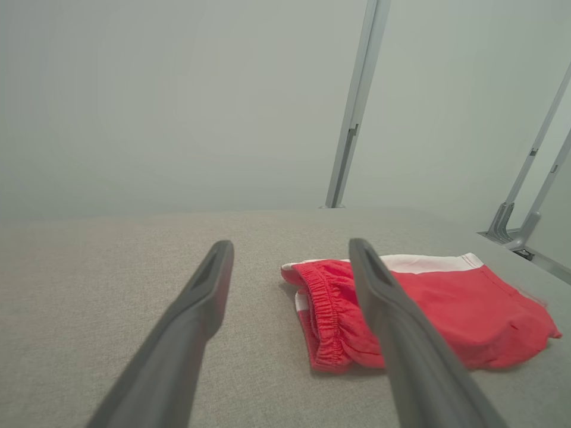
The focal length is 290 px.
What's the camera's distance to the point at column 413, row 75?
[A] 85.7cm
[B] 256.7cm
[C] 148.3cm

A

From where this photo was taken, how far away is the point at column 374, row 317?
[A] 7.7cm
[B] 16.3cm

A

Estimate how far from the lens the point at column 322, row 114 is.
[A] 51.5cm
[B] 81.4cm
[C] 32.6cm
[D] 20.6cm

B

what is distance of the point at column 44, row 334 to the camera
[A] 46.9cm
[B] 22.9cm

B

